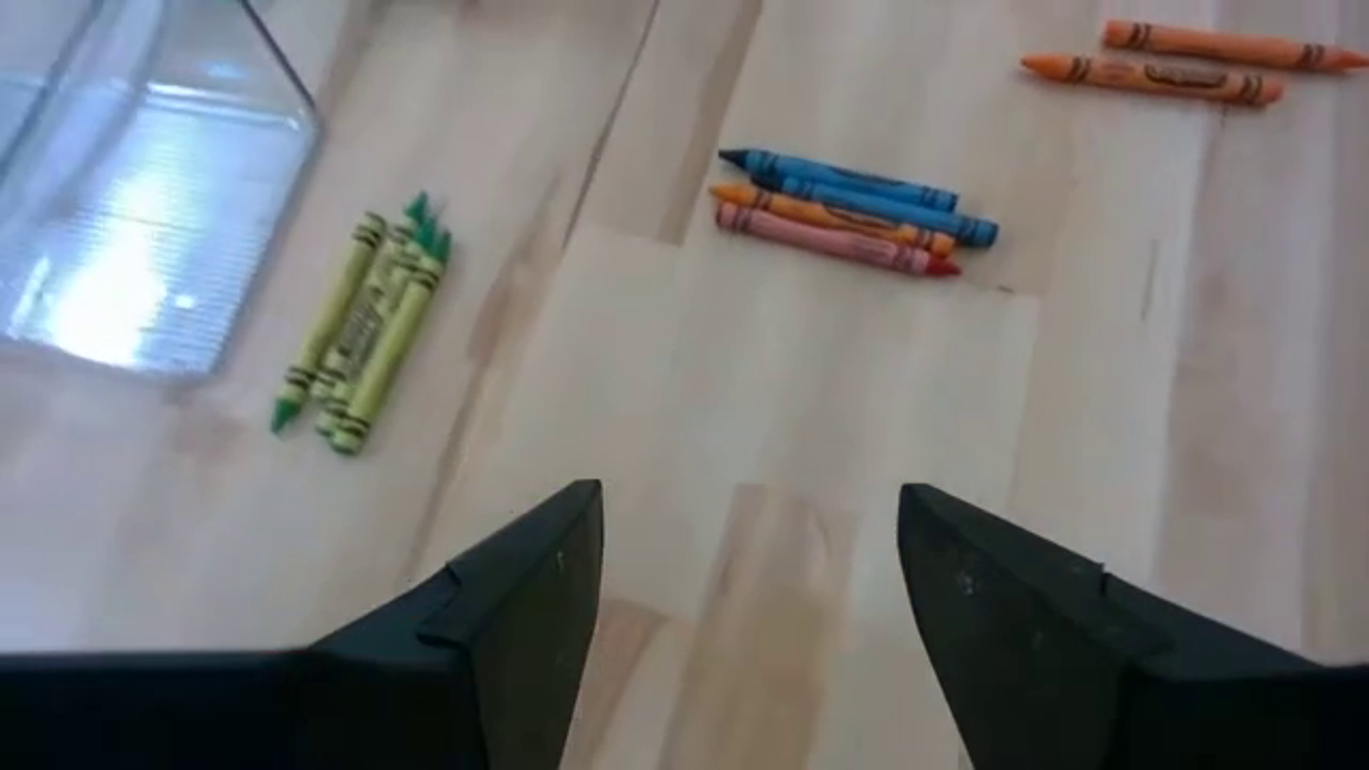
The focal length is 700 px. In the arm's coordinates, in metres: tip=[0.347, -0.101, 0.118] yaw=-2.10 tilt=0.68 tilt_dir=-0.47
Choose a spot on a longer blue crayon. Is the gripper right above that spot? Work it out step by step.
Longer blue crayon: at (762, 163)
Spot straight below the gripper: (742, 574)
Gap right in the image ≈ 0.012 m
Gap up in the image ≈ 0.150 m
Image right, in the arm's axes = (cos(yaw), sin(yaw)) = (cos(-2.10), sin(-2.10)) = (-0.505, -0.863)
Image up, in the arm's axes = (-sin(yaw), cos(yaw)) = (0.863, -0.505)
Move = gap right × image right + gap up × image up = 0.012 × (-0.505, -0.863) + 0.150 × (0.863, -0.505) = (0.123, -0.086) m
Target = tip + move = (0.347, -0.101) + (0.123, -0.086) = (0.470, -0.187) m
Length of the move = √(0.123² + (-0.086)²) = 0.150 m
Lined up (within 0.02 m)? 0.150 ≥ 0.02, so no
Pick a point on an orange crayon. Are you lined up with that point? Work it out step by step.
Orange crayon: at (1109, 73)
Spot straight below the gripper: (742, 574)
Gap right in the image ≈ 0.147 m
Gap up in the image ≈ 0.184 m
Image right, in the arm's axes = (cos(yaw), sin(yaw)) = (cos(-2.10), sin(-2.10)) = (-0.505, -0.863)
Image up, in the arm's axes = (-sin(yaw), cos(yaw)) = (0.863, -0.505)
Move = gap right × image right + gap up × image up = 0.147 × (-0.505, -0.863) + 0.184 × (0.863, -0.505) = (0.085, -0.220) m
Target = tip + move = (0.347, -0.101) + (0.085, -0.220) = (0.432, -0.321) m
Length of the move = √(0.085² + (-0.220)²) = 0.236 m
Lined up (within 0.02 m)? 0.236 ≥ 0.02, so no
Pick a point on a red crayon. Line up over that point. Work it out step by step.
Red crayon: at (852, 247)
Spot straight below the gripper: (742, 574)
Gap right in the image ≈ 0.043 m
Gap up in the image ≈ 0.114 m
Image right, in the arm's axes = (cos(yaw), sin(yaw)) = (cos(-2.10), sin(-2.10)) = (-0.505, -0.863)
Image up, in the arm's axes = (-sin(yaw), cos(yaw)) = (0.863, -0.505)
Move = gap right × image right + gap up × image up = 0.043 × (-0.505, -0.863) + 0.114 × (0.863, -0.505) = (0.077, -0.095) m
Target = tip + move = (0.347, -0.101) + (0.077, -0.095) = (0.424, -0.196) m
Length of the move = √(0.077² + (-0.095)²) = 0.122 m
Already lined up (within 0.02 m)? 0.122 ≥ 0.02, so no
